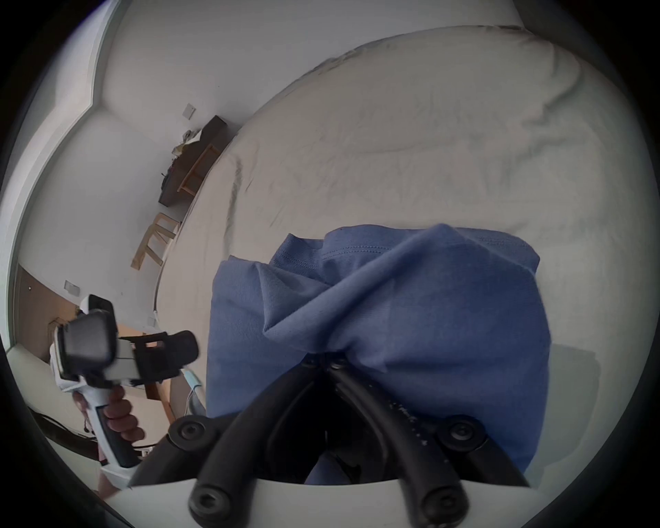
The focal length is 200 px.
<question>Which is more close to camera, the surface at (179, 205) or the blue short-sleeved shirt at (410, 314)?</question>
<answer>The blue short-sleeved shirt at (410, 314)</answer>
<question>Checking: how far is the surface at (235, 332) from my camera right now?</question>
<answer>125 millimetres</answer>
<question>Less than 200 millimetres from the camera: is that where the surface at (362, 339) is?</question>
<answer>Yes</answer>
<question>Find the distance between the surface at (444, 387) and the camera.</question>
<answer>71 millimetres</answer>
